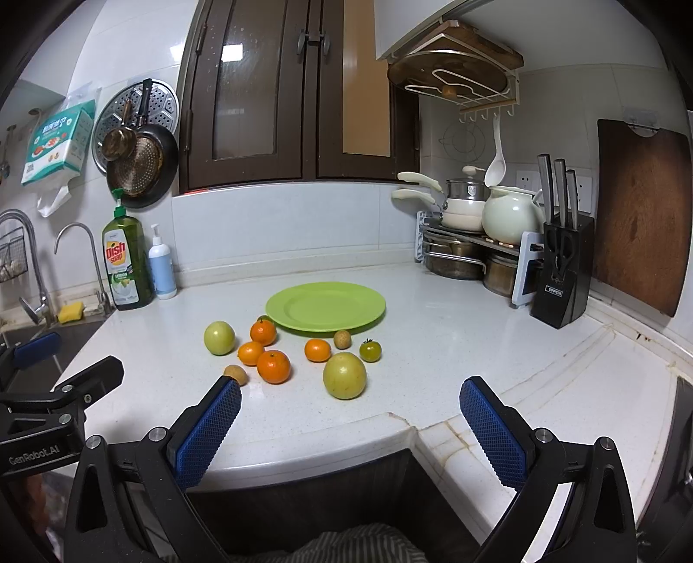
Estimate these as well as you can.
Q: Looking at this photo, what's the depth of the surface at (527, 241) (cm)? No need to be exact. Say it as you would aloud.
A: forty-four centimetres
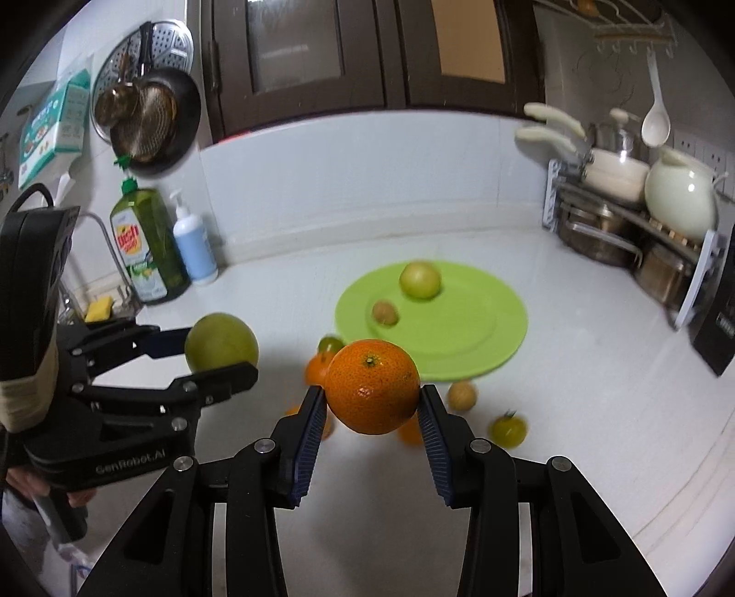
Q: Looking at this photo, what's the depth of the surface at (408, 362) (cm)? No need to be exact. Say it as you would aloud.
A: eleven centimetres
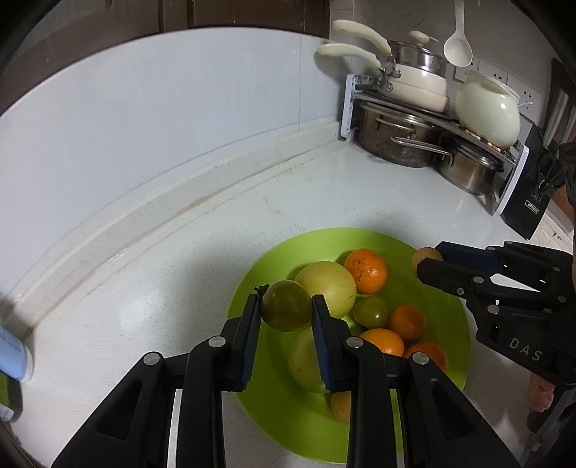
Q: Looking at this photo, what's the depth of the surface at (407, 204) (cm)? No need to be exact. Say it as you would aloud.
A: thirty centimetres
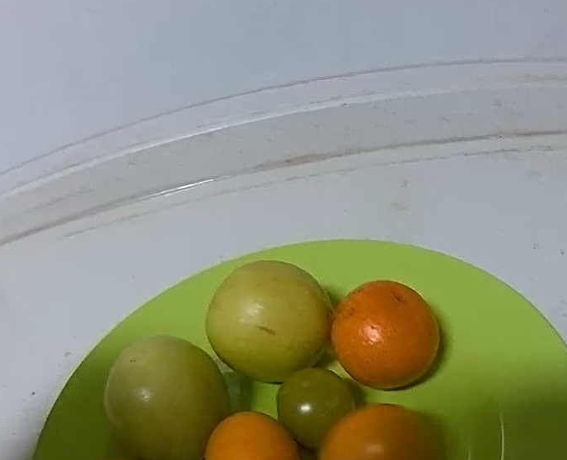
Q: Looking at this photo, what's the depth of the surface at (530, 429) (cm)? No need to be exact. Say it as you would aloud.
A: fifteen centimetres
